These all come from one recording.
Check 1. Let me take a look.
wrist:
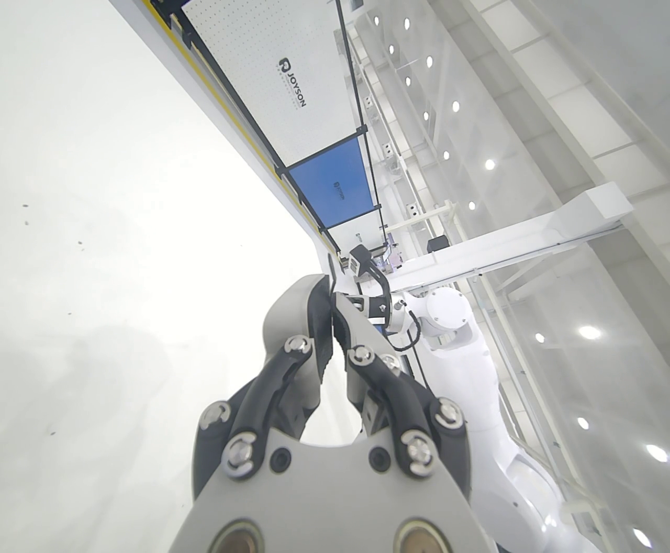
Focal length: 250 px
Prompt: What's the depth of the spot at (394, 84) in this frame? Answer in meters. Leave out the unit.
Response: 5.0

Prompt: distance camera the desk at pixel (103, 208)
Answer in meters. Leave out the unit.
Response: 0.2

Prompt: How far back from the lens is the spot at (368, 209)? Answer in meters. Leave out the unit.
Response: 2.9

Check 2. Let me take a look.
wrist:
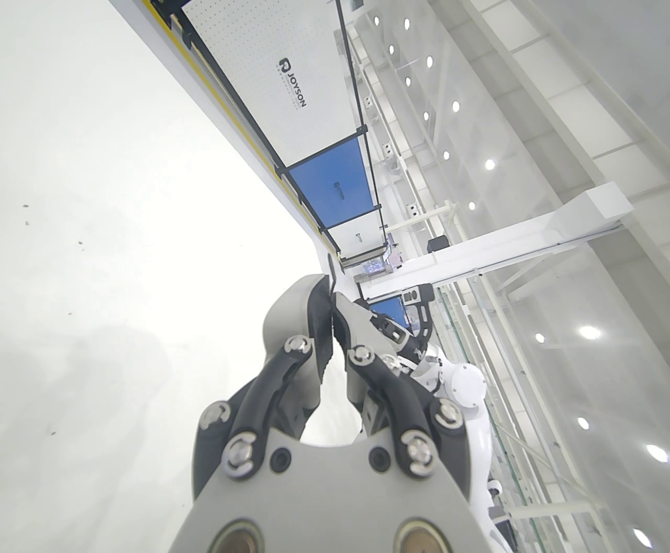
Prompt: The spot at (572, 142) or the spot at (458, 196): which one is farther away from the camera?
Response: spot at (458, 196)

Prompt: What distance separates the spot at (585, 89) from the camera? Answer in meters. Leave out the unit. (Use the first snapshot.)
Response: 2.3

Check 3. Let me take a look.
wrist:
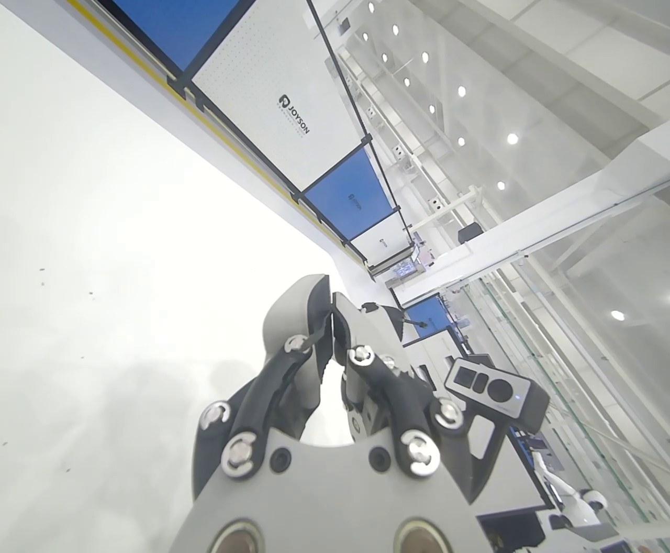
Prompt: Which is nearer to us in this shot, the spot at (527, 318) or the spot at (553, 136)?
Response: spot at (553, 136)

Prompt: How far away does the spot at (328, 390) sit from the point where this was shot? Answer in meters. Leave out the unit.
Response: 0.4

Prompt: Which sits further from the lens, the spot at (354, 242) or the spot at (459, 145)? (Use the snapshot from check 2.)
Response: spot at (459, 145)

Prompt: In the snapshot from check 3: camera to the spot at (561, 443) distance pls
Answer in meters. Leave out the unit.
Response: 3.9

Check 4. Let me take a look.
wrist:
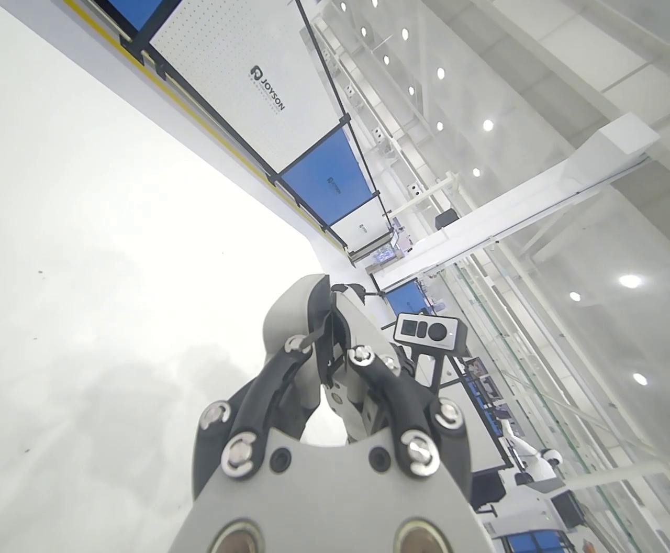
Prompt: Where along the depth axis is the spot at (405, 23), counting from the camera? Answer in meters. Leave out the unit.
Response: 3.7

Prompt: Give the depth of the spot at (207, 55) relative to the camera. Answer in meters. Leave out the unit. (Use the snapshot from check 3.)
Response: 1.4

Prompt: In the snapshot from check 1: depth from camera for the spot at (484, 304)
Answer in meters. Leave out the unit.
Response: 4.7

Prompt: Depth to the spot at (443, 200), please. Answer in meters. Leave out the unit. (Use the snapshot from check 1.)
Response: 4.9

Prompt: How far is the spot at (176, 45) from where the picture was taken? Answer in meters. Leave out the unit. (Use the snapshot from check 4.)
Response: 1.3

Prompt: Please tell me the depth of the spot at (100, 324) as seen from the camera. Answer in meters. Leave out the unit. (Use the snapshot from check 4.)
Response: 0.2

